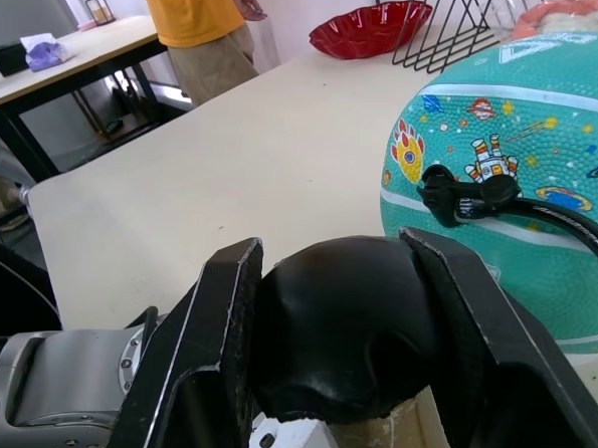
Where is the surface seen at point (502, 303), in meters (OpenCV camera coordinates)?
(0.033, 0.013, 0.064)

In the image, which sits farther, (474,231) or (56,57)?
(56,57)

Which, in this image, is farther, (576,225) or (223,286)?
(576,225)

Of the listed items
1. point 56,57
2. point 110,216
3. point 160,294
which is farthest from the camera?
point 56,57

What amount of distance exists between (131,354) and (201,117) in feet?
1.969

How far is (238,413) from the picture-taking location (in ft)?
0.201

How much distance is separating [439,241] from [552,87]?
0.149 metres

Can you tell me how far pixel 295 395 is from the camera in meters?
0.064

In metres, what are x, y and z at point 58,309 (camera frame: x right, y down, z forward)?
(-0.245, 0.088, 0.394)

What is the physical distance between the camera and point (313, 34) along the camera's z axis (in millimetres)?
825

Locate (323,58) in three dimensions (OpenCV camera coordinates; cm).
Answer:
(4.9, -33.6, 80.4)

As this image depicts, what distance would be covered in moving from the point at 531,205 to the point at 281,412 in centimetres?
15.8

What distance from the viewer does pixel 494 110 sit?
0.194 m

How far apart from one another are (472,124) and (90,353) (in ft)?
0.765

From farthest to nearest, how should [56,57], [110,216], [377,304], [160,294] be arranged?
[56,57], [110,216], [160,294], [377,304]

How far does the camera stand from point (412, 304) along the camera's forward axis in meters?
0.071

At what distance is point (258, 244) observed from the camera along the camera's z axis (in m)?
0.093

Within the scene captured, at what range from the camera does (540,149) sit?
182mm

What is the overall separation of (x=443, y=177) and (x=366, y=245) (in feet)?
0.416

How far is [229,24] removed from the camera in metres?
1.103

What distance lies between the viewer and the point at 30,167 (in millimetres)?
1244

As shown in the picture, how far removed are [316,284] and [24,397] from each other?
189mm
